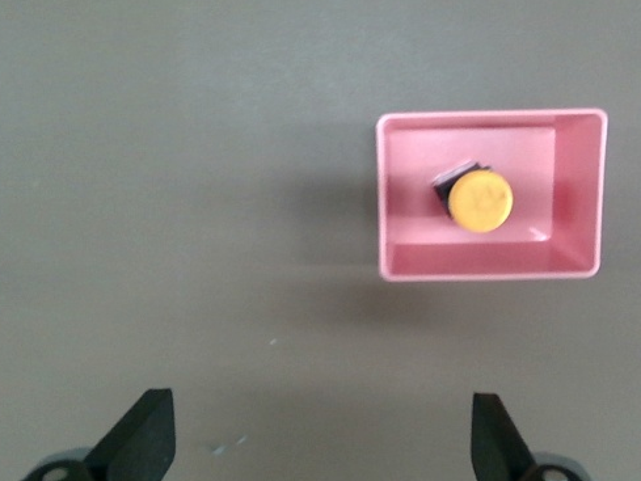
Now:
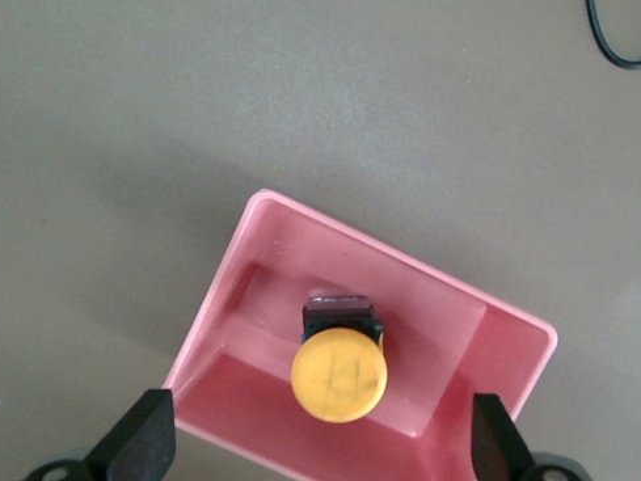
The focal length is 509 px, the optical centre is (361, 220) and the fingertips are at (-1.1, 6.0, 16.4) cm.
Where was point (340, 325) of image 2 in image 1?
[465, 173]
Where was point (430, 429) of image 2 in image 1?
[555, 228]
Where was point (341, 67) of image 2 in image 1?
[379, 21]
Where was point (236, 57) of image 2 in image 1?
[310, 51]
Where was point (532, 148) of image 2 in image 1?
[534, 5]
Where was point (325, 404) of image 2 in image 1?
[481, 221]
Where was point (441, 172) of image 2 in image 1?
[479, 55]
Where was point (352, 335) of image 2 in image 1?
[476, 173]
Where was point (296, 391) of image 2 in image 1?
[460, 221]
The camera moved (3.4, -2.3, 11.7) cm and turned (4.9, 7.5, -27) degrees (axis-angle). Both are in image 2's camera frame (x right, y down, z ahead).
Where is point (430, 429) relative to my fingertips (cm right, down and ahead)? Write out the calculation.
In image 1: (555, 228)
Lens distortion: small
Corrected for the turn = (555, 228) rotated by (-4.9, -7.5, 27) degrees = (452, 339)
Parallax in y = 339 - 429 = -90 px
Pixels from centre = 339 - 220 = 119 px
Depth = (focal length × move down - pixels from centre × move ahead) / parallax = (509 × (-2.3) - 119 × 11.7) / (-90) = (-1170.7 - 1392.3) / (-90) = -2563 / (-90) = 28.5 cm
Right of the camera = (x - centre x) × depth / focal length = (430 - 361) × 28.5 / 509 = 3.9 cm
Down from the camera = (y - centre y) × depth / focal length = (429 - 220) × 28.5 / 509 = 11.7 cm
Offset = (right, down, depth) - fingertips = (3.9, 11.7, 28.5) - (-1.1, 6.0, 16.4) = (5.0, 5.7, 12.1) cm
If I closed now, would that point be between the fingertips? no
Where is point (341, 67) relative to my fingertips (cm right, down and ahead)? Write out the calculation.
In image 1: (379, 21)
Lens distortion: small
Corrected for the turn = (379, 21) rotated by (-4.9, -7.5, 27) degrees = (391, 83)
Parallax in x = 391 - 341 = 50 px
Pixels from centre = 391 - 361 = 30 px
Depth = (focal length × move right - pixels from centre × move ahead) / parallax = (509 × 3.4 - 30 × 11.7) / 50 = (1730.6 - 351) / 50 = 1379.6 / 50 = 27.6 cm
Right of the camera = (x - centre x) × depth / focal length = (341 - 361) × 27.6 / 509 = -1.1 cm
Down from the camera = (y - centre y) × depth / focal length = (67 - 220) × 27.6 / 509 = -8.3 cm
Offset = (right, down, depth) - fingertips = (-1.1, -8.3, 27.6) - (-1.1, 6.0, 16.4) = (0.0, -14.3, 11.2) cm
If I closed now, would that point be between the fingertips? no
